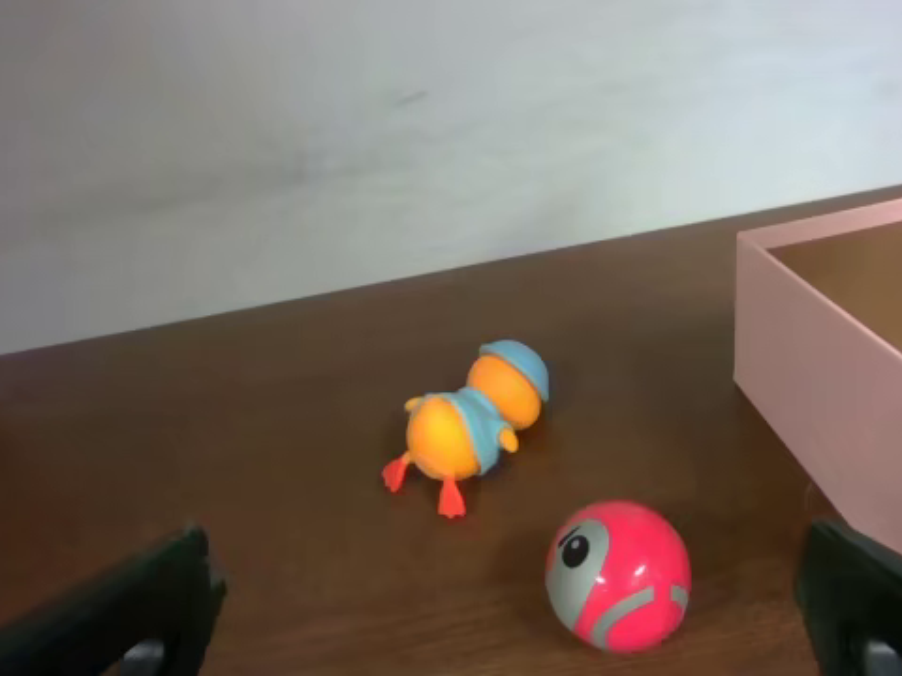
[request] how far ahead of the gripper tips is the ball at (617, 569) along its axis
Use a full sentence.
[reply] Along where the gripper points, the separation between its tips and the ball at (617, 569) is 3.7 inches.
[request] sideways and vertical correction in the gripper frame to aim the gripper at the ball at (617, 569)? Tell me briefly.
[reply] Shift 1.5 inches to the right and 4.1 inches down.
